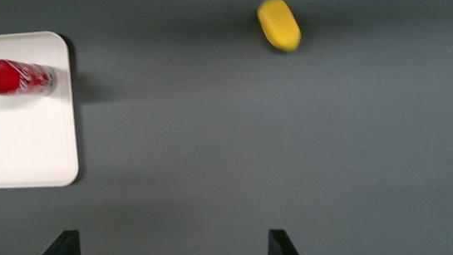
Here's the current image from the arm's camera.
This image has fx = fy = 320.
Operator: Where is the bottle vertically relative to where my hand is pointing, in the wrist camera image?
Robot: Up 0.082 m.
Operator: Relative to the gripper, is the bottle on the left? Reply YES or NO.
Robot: YES.
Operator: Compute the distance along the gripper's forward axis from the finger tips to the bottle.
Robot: 0.290 m.
